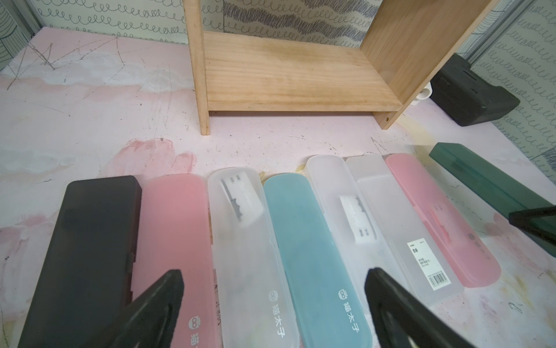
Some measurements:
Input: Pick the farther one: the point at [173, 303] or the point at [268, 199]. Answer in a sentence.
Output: The point at [268, 199], it's more distant.
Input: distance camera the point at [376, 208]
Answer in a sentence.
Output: I'd estimate 30.8 cm.
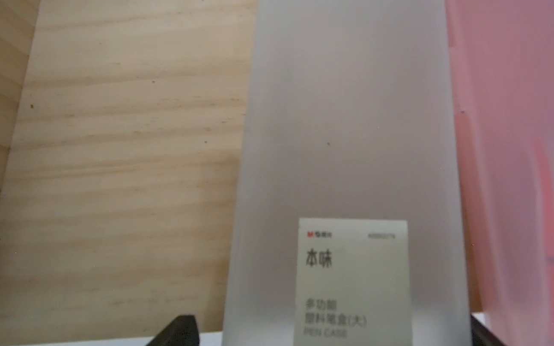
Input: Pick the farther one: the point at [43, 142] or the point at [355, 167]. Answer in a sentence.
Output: The point at [43, 142], it's more distant.
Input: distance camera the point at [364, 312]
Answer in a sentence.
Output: I'd estimate 8.0 cm.
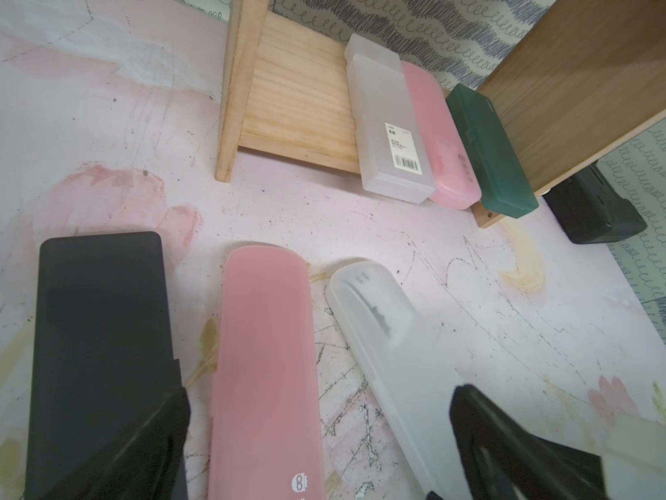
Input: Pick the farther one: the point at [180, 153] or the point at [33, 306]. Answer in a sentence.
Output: The point at [180, 153], it's more distant.
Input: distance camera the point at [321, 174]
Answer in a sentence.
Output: I'd estimate 34.6 cm.
